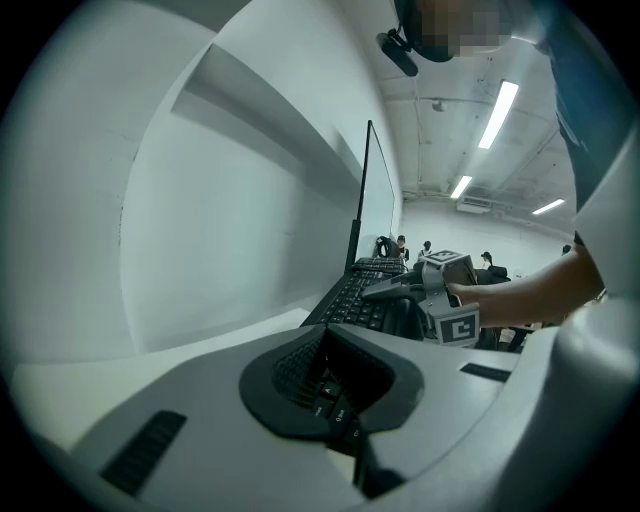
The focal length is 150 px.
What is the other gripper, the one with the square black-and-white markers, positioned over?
It is over the black keyboard.
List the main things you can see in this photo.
keyboard, screen, grippers, person, ceiling lights, white walls
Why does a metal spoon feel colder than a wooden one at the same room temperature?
Metal conducts heat away from your hand faster than wood does.
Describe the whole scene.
A person whose face is blurred leans over a black keyboard in a white room, with a hand-held gripper bearing square markers at the keys. A thin screen stands behind the keyboard beside a white wall. Other people are visible in the background under long bright ceiling lights.
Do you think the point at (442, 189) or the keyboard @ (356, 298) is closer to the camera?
The keyboard @ (356, 298).
